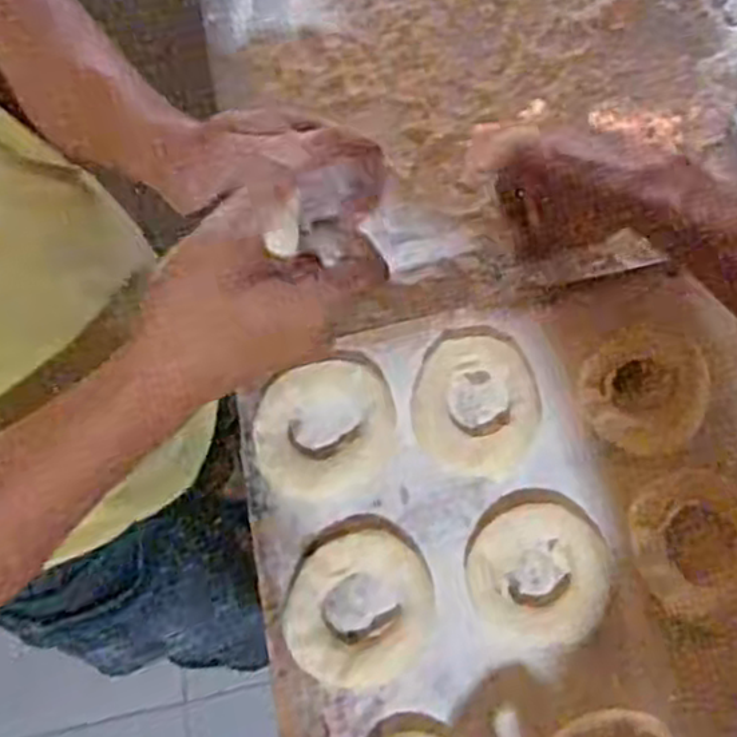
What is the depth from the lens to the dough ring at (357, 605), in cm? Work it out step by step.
Edges: (357, 520), (356, 692)
Actual size across the view ≈ 9.2 cm
Size in the image = √((357 − 356)² + (692 − 520)²) = 172 px
Focal length ≈ 930 px
Depth = focal length × actual size ÷ size in the image = 930 × 9.2 ÷ 172 = 49.7 cm
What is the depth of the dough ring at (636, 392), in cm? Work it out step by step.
Edges: (577, 387), (712, 387)
Actual size across the view ≈ 7.6 cm
Size in the image = 712 − 577 = 135 px
Depth = focal length × actual size ÷ size in the image = 930 × 7.6 ÷ 135 = 52.4 cm
